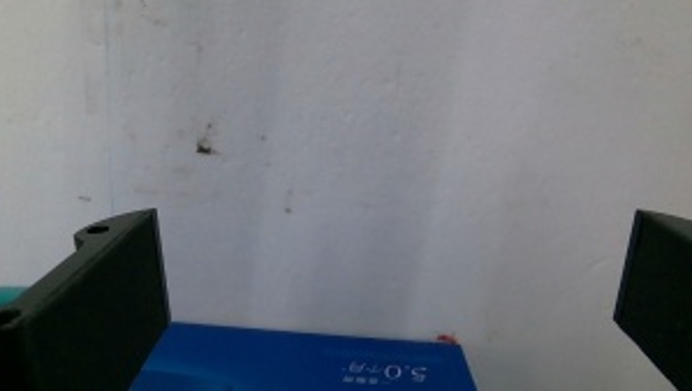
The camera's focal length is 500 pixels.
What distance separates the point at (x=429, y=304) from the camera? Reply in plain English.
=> From the viewpoint of this photo, the point at (x=429, y=304) is 22.4cm away.
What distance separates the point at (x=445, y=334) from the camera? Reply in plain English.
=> From the viewpoint of this photo, the point at (x=445, y=334) is 22.7cm away.
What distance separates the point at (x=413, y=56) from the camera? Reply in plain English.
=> From the viewpoint of this photo, the point at (x=413, y=56) is 20.2cm away.
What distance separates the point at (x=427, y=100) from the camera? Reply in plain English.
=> From the viewpoint of this photo, the point at (x=427, y=100) is 20.6cm away.
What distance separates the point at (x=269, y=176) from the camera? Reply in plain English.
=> From the viewpoint of this photo, the point at (x=269, y=176) is 21.4cm away.
